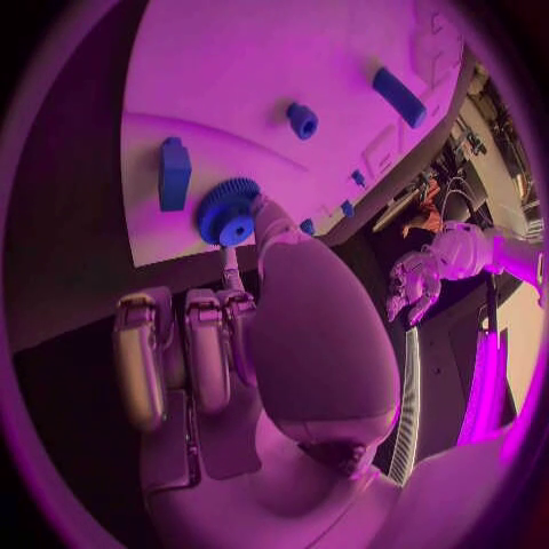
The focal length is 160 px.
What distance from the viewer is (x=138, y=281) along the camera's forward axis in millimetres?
135

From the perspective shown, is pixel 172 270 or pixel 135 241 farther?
pixel 172 270

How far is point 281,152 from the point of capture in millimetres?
92

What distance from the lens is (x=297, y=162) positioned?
110 mm

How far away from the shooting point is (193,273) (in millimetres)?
201

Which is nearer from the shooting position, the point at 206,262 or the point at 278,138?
the point at 278,138

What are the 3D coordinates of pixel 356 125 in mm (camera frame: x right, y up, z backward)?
(75, 105, -99)

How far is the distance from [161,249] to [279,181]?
0.385 ft

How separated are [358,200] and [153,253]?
14.51 inches

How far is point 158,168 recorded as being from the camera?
0.063m

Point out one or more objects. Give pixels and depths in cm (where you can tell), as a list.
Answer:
- board [229, 69]
- gear [229, 211]
- blue block [174, 172]: 5.1 cm

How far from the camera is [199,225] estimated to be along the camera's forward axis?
115mm

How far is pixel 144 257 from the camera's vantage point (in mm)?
110

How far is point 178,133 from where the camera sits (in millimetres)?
56

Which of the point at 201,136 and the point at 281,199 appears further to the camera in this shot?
the point at 281,199

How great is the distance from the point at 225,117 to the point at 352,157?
156 mm

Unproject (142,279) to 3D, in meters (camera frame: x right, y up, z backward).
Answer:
(-0.142, -0.004, -0.136)

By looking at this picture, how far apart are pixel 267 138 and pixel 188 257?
13.3 cm
